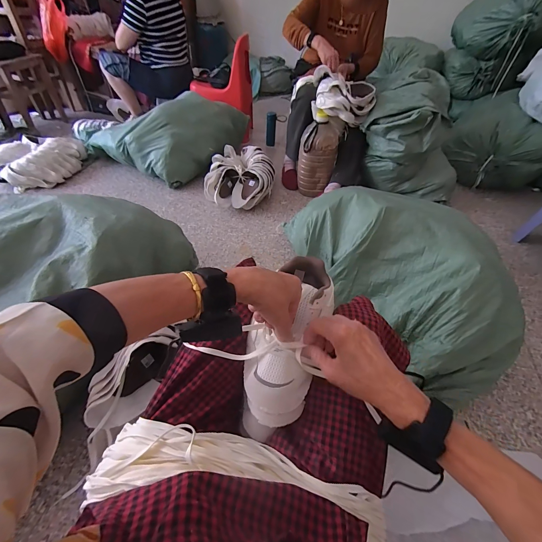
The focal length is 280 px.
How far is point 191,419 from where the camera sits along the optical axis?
37.8 cm

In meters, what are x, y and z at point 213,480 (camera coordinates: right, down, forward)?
(-0.056, 0.202, 0.269)

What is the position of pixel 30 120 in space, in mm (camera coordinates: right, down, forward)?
(-1605, -1005, 1865)

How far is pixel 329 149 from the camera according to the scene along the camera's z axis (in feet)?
4.34

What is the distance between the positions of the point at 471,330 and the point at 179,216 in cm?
123.0

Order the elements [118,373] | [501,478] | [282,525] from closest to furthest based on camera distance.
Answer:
[501,478] < [282,525] < [118,373]

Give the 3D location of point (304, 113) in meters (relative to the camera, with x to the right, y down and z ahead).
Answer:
(0.166, -0.777, 1.380)

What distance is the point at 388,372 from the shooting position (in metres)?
0.31

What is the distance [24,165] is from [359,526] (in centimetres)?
189.2

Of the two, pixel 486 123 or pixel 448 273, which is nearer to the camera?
pixel 448 273

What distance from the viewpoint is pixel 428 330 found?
2.425 feet

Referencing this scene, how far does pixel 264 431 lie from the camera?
1.308 ft

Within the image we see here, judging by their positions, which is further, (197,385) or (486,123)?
(486,123)

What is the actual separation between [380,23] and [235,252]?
129.8cm

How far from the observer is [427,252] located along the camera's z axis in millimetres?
817

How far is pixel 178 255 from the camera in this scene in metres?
0.89

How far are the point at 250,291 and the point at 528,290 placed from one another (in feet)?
4.33

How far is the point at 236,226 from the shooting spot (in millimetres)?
1329

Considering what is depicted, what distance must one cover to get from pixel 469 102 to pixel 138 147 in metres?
2.40

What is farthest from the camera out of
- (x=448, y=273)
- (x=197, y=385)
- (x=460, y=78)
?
(x=460, y=78)

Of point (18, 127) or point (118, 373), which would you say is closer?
point (118, 373)

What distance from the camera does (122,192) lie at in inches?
57.68

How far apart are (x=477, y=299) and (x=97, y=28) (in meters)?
2.73
